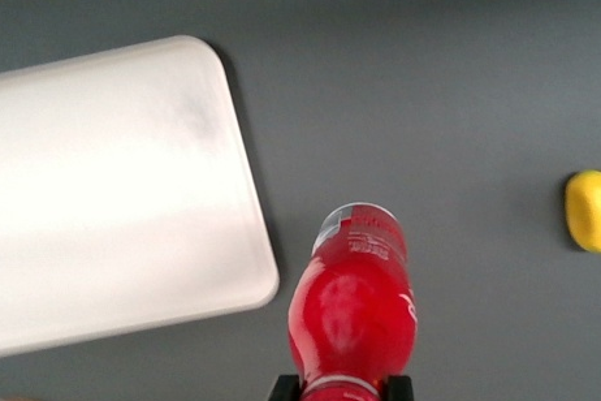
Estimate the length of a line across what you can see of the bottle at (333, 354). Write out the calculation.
Actual span ≈ 4.2 cm
Endpoints: (292, 354), (410, 354)
Span in the image = 410 − 292 = 118 px
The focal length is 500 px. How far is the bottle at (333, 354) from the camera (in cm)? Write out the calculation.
Depth = focal length × actual span ÷ span in the image = 500 × 4.2 ÷ 118 = 17.8 cm
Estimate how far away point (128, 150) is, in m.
0.479
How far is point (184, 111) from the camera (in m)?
0.470
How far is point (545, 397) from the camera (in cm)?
56.5
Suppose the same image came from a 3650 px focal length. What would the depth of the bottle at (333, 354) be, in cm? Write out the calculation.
Depth = focal length × actual span ÷ span in the image = 3650 × 4.2 ÷ 118 = 129.9 cm
